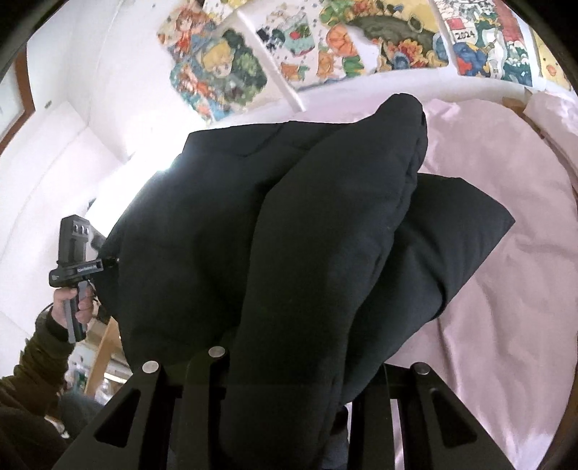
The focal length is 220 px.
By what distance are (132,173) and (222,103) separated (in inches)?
46.80

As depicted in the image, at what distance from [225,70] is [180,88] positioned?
0.297 m

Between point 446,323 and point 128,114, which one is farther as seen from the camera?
point 128,114

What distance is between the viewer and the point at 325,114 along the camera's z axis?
52.2 centimetres

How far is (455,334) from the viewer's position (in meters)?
0.173

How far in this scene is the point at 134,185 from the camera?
1.370 metres

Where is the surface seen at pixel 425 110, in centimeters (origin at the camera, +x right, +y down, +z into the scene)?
(33.0, -32.9, 36.1)

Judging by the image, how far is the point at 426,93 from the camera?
41.3 cm

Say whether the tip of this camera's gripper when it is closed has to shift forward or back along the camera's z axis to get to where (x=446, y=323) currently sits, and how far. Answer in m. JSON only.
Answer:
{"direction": "forward", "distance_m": 0.057}

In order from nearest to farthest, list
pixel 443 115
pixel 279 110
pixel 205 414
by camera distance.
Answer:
pixel 205 414 → pixel 443 115 → pixel 279 110

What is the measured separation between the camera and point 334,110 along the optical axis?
0.513 m

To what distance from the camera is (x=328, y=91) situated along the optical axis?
0.566 meters

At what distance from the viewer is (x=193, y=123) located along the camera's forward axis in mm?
923

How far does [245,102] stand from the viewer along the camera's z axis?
723 millimetres

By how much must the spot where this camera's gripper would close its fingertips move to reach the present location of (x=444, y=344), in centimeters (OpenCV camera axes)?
(16.7, 6.2, 4.3)

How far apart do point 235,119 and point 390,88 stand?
64.2 centimetres

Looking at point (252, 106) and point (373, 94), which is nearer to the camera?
point (373, 94)

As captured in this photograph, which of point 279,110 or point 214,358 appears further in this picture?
point 279,110

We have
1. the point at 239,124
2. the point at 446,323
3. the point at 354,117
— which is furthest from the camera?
the point at 239,124

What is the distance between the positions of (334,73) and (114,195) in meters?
1.675

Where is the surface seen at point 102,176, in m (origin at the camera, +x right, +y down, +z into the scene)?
(-1.602, -0.658, 1.371)

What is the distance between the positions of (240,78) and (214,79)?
12.8 centimetres

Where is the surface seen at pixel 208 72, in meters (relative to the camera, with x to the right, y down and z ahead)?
(-0.301, -0.703, 0.625)

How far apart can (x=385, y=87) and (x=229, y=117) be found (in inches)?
25.75

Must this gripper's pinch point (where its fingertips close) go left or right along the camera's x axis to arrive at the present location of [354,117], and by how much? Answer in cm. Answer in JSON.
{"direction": "right", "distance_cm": 17.4}

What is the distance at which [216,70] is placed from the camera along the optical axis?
0.606 meters

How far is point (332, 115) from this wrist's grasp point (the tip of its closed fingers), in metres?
0.566
